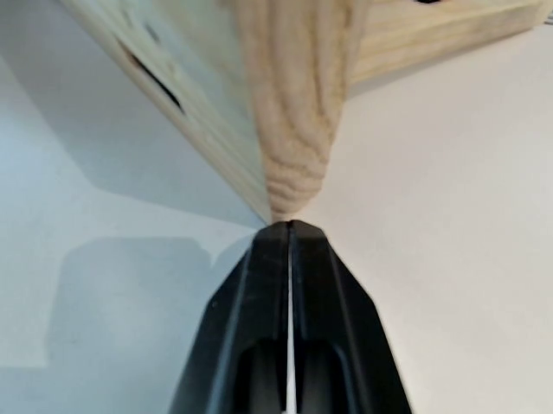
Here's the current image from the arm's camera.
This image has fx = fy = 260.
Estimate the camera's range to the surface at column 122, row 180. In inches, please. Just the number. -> 4.3
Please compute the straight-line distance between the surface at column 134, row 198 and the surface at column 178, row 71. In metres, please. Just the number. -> 0.051
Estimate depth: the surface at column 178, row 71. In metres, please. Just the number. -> 0.082
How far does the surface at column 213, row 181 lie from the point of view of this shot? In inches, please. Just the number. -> 4.4
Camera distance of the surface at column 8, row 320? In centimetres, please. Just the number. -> 8.0
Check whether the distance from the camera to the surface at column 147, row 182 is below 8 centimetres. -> no
